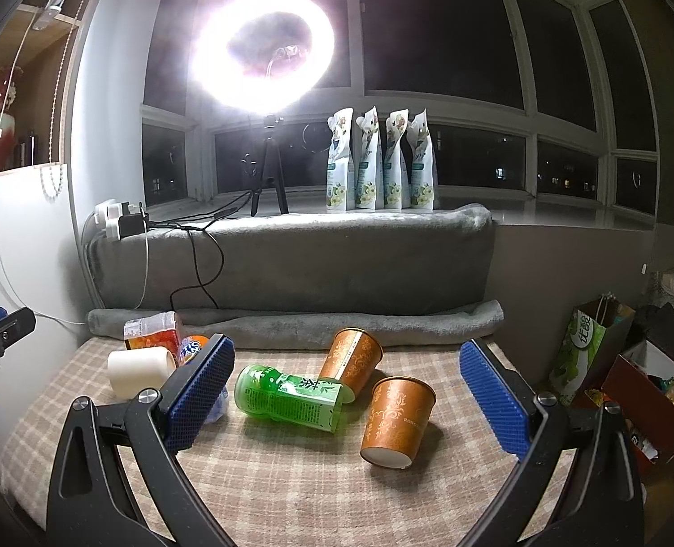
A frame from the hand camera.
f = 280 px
If I'm looking through this camera, how far away is the spot at pixel (421, 488)?

197 mm.

Estimate the distance between the camera and the spot at pixel (540, 273).

443 mm.

Please report the distance between the lens and the spot at pixel (220, 355).

99 mm.

How far is the spot at pixel (300, 448) away from the spot at pixel (540, 273)?

520 mm.

If you measured from the camera, would the spot at pixel (300, 448) or the spot at pixel (321, 92) be closer?

The spot at pixel (300, 448).

What distance separates the spot at pixel (577, 200) from the camera?

1102 mm.

